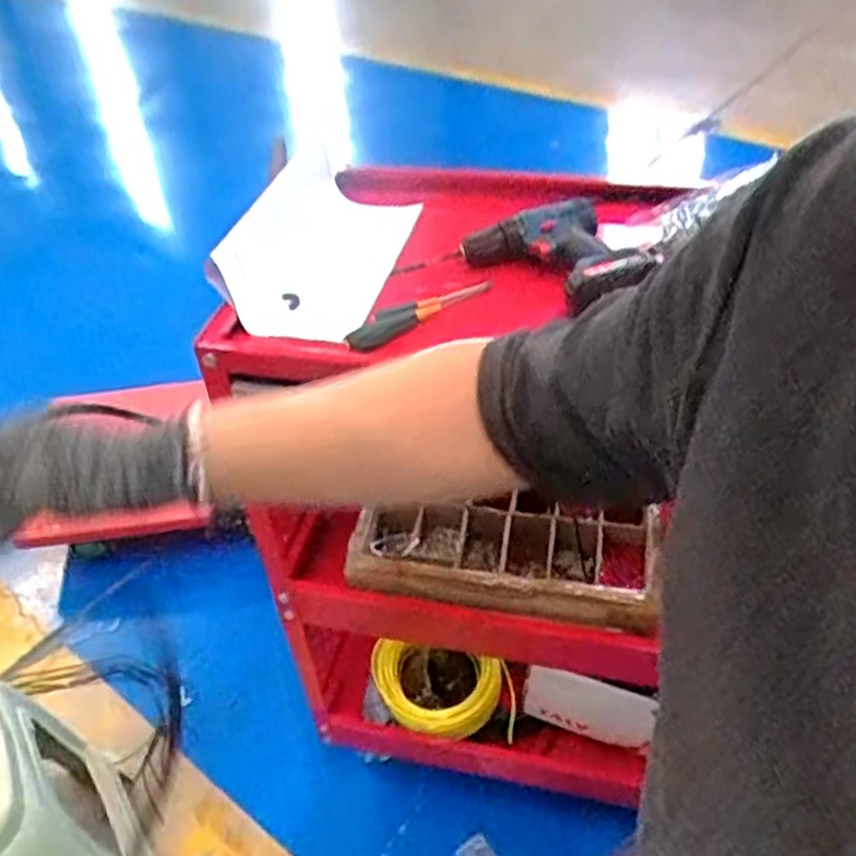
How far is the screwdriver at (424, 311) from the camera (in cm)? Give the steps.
Opposite edges: (352, 350), (483, 281)
Real span across the line of sight ≈ 16.1 cm
Apparent span = √((483 - 352)² + (350 - 281)²) = 148 px
Focal length ≈ 790 px
Distance from the camera = focal length · real span / apparent span = 790 · 16.1 / 148 = 85.9 cm
